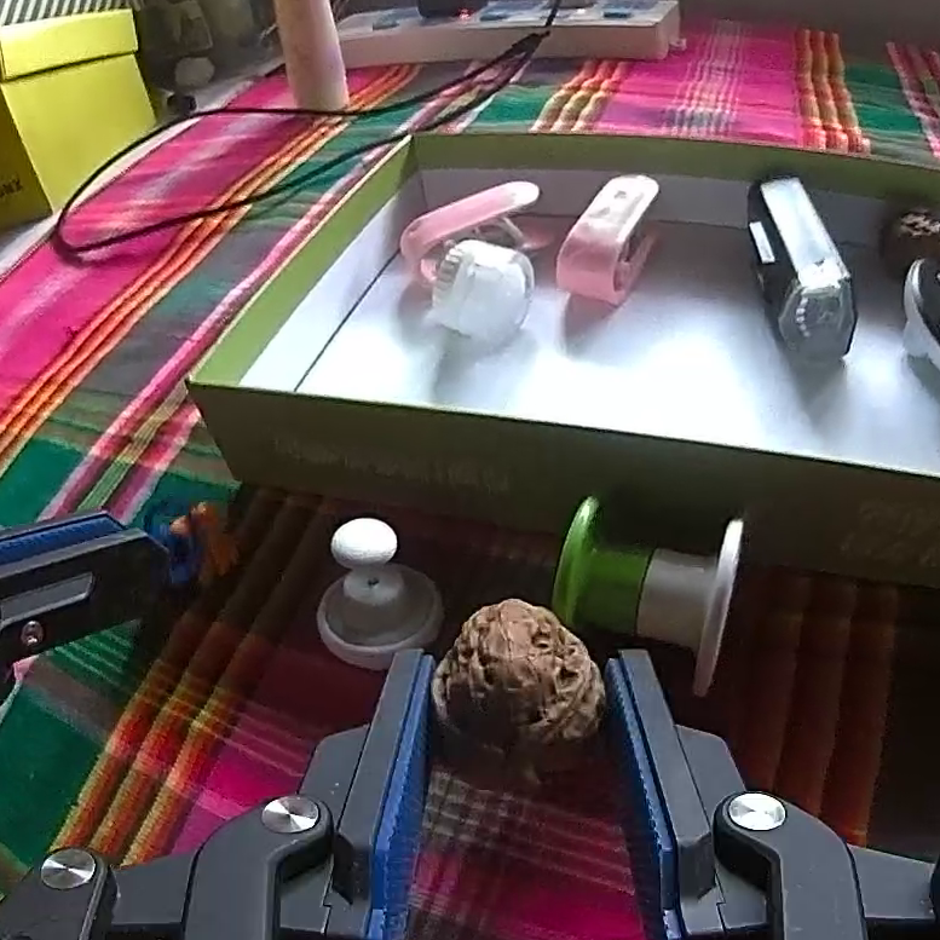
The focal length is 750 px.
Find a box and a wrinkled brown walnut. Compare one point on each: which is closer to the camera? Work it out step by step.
Box: pixel (319, 369), depth: about 21.9 cm
Wrinkled brown walnut: pixel (520, 697), depth: about 10.4 cm
Comparison: 10.4 < 21.9
Answer: wrinkled brown walnut
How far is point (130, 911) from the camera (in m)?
0.06
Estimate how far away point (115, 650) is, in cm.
16.4
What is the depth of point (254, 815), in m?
0.08
